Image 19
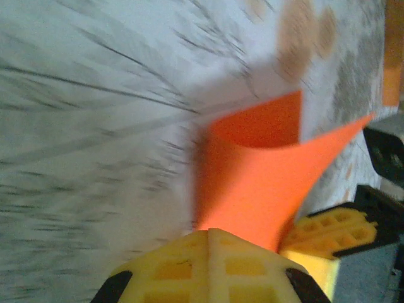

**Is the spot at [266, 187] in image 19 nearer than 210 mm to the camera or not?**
Yes.

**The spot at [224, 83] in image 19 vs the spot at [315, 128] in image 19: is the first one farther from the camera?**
No.

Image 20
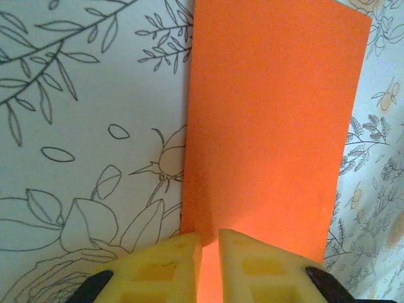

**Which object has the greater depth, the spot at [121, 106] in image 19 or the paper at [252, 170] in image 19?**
The paper at [252, 170] in image 19.

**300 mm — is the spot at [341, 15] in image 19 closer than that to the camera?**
Yes.

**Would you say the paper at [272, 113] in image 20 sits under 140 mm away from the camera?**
Yes.

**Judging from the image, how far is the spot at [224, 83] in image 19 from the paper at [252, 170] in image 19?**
45 mm.

